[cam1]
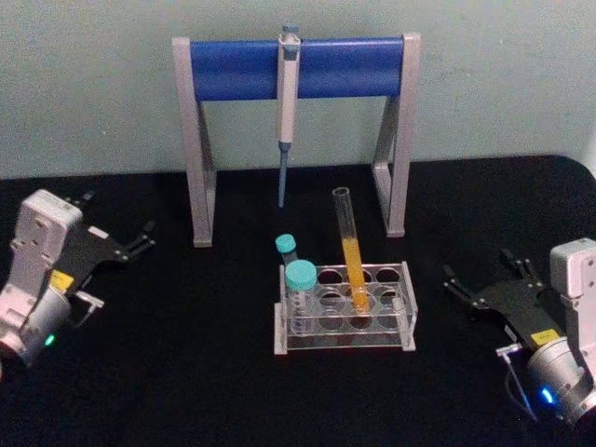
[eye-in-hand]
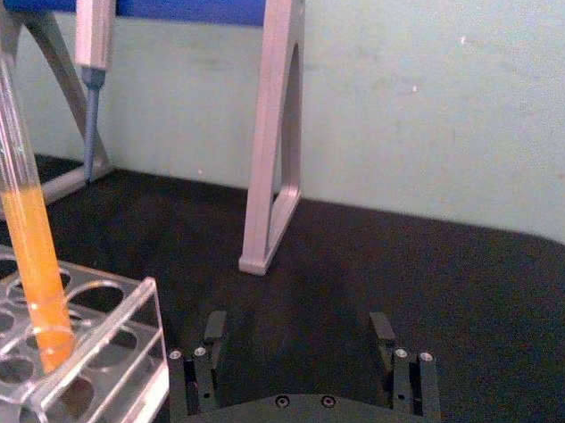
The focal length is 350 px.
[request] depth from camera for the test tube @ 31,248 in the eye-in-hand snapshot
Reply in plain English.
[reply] The camera is 0.181 m from the test tube @ 31,248 in the eye-in-hand snapshot.
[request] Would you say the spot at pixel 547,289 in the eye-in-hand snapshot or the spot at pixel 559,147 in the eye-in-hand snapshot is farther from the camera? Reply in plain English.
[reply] My answer is the spot at pixel 559,147 in the eye-in-hand snapshot.
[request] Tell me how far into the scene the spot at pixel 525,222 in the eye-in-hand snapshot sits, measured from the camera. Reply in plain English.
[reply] Roughly 0.421 m.
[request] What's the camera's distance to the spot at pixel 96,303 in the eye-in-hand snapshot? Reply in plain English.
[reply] Roughly 0.278 m from the viewpoint.
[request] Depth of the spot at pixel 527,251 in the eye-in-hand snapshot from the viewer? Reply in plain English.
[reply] 0.387 m from the camera.
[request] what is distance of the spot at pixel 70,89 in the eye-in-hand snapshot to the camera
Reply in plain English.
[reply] Somewhere near 0.418 m.
